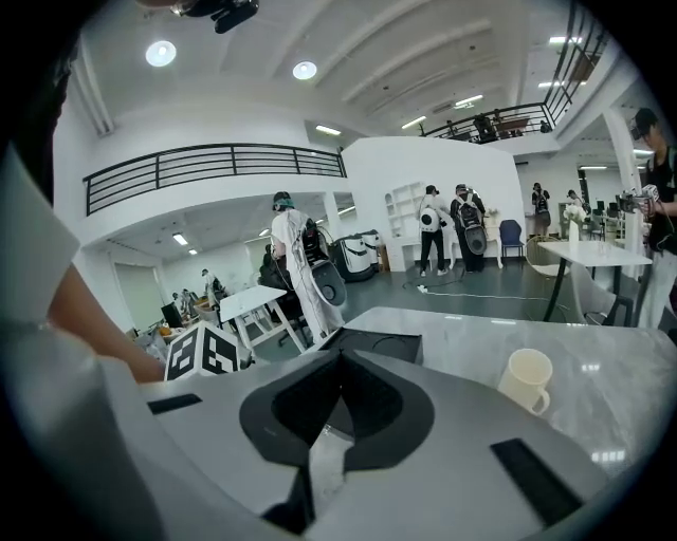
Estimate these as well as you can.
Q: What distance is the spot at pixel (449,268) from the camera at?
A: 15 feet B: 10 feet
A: B
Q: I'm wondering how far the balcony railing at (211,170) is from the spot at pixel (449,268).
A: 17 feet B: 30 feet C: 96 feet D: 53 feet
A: A
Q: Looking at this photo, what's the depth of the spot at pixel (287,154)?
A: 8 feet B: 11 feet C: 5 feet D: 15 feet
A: B
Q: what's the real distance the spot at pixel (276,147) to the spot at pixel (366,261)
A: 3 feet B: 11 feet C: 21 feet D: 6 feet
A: B
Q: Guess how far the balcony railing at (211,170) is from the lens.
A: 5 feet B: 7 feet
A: B
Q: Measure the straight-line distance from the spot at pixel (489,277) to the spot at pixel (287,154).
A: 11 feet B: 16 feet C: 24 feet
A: B
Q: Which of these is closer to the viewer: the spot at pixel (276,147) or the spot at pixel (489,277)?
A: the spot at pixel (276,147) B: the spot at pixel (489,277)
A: B
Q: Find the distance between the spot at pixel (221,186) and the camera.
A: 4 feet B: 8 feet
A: B
